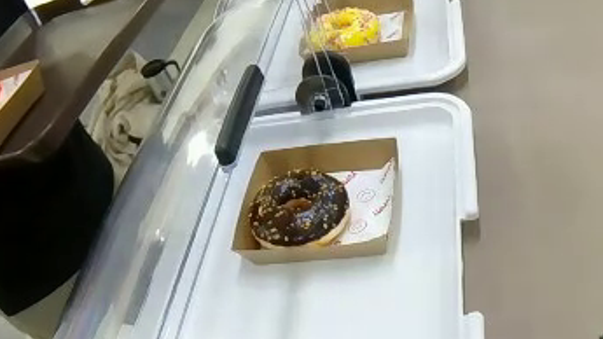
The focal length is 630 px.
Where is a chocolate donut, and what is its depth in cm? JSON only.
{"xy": [299, 210], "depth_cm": 56.7}
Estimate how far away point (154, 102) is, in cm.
173.7
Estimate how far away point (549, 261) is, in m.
0.51
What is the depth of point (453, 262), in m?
0.51
